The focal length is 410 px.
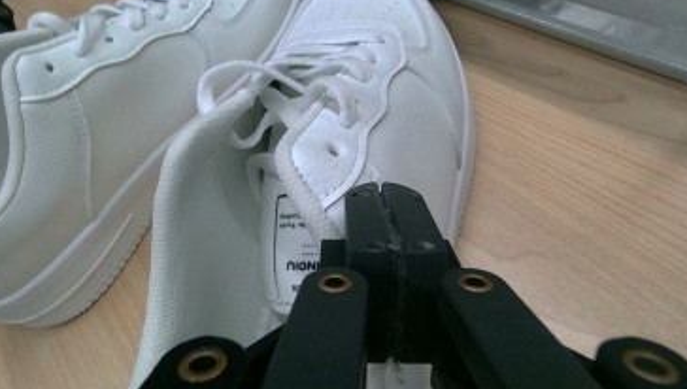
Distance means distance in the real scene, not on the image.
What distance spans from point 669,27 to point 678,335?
0.158 m

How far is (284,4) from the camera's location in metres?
0.256

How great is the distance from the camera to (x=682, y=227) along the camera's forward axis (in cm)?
16.9

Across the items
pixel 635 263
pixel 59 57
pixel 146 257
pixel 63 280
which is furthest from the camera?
pixel 146 257

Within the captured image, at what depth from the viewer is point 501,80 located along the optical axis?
23.0 centimetres

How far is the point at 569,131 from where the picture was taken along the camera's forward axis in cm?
20.4

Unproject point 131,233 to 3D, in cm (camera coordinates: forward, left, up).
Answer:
(23.6, 12.2, -2.2)

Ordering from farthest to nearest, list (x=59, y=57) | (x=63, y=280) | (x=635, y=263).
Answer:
(x=63, y=280), (x=59, y=57), (x=635, y=263)

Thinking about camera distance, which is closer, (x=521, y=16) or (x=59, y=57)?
(x=59, y=57)

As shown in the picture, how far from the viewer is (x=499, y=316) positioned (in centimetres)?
6.3

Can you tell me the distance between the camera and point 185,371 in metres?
0.054

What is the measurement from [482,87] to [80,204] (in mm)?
224

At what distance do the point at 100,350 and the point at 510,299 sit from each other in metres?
0.224

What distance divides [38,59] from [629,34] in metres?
0.293

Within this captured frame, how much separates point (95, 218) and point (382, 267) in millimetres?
196

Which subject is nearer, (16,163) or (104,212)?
(16,163)

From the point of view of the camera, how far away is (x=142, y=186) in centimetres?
23.2

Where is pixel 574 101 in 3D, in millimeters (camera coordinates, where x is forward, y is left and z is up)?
(212, -120, 49)

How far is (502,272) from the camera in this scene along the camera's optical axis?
17.9 cm

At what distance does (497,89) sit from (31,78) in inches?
9.08

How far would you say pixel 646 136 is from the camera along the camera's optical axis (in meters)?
0.192

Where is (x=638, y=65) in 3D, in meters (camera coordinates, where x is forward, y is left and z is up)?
(0.208, -0.152, 0.066)
